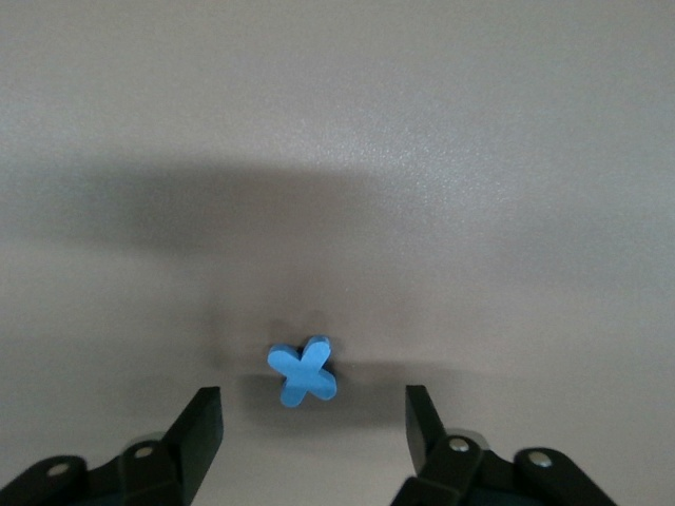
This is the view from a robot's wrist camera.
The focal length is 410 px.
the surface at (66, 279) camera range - 15.3 centimeters
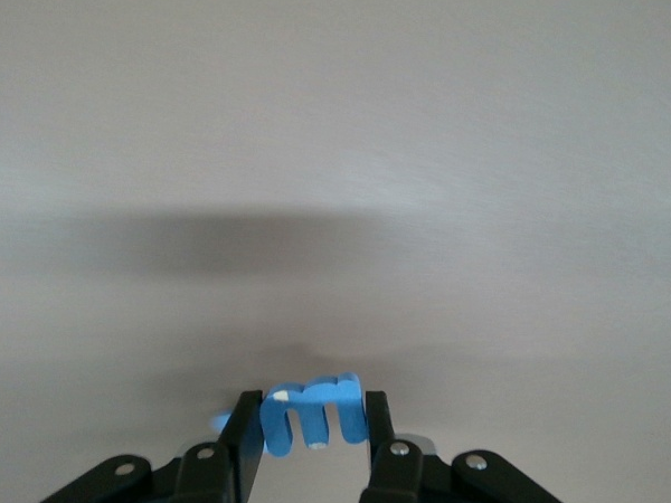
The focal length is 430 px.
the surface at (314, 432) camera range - 14.7 centimeters
